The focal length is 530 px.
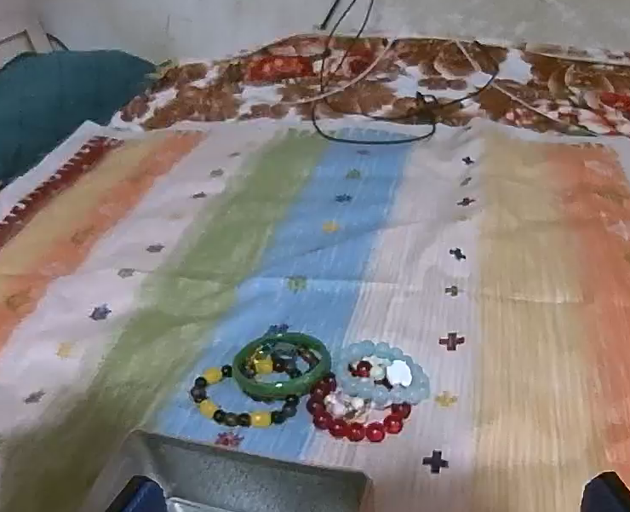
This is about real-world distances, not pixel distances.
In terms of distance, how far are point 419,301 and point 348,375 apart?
0.103m

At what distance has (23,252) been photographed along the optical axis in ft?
2.029

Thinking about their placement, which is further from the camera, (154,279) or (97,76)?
(97,76)

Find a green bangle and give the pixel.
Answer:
(284,366)

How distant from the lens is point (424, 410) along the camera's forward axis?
1.103 feet

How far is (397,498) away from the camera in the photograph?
283 mm

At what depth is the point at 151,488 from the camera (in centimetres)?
10.0

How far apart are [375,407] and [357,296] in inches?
4.98

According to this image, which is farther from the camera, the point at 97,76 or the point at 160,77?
the point at 160,77

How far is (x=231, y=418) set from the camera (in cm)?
35.0

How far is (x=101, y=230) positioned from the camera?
24.72 inches

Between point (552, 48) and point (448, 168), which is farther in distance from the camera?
point (552, 48)

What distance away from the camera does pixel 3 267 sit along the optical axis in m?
0.596

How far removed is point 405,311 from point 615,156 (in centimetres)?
46.6

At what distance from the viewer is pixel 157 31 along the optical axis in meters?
1.141

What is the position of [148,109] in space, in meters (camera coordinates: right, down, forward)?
(-0.338, -0.301, 0.996)

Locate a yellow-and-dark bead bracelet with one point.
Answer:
(240,403)

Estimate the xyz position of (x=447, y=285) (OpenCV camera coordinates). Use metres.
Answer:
(0.115, 0.025, 0.447)

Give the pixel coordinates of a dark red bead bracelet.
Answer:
(361, 420)

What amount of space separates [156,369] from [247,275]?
0.137m

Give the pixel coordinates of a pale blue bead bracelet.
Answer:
(389, 375)
